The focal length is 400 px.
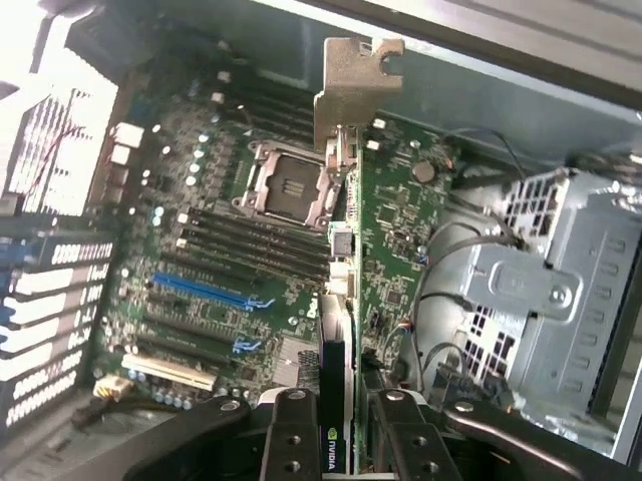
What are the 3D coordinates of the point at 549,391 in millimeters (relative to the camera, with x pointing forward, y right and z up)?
(303, 178, -114)

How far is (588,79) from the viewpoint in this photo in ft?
0.766

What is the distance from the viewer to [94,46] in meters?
0.273

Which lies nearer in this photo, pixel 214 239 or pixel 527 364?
pixel 527 364

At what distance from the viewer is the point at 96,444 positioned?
0.997 feet

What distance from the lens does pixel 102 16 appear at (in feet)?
0.817

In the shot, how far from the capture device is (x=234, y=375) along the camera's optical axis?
1.237ft

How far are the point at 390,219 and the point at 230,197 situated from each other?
0.154 m

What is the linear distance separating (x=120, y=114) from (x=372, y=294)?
0.280 m

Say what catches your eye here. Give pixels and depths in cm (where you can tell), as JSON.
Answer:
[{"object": "motherboard", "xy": [230, 261], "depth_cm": 37.2}, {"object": "metal drive cage", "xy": [562, 290], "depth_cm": 30.2}, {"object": "processor socket", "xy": [286, 185], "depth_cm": 37.3}, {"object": "gpu", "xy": [340, 290]}]

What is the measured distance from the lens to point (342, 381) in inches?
4.98

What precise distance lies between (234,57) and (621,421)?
0.392 metres

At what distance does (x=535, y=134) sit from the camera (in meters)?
0.314

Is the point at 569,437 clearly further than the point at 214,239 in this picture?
No

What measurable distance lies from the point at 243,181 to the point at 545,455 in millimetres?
332

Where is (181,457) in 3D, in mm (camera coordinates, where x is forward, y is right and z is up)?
(82, -29, -45)

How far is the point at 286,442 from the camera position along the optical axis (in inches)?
3.22

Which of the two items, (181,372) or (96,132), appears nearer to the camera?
(96,132)
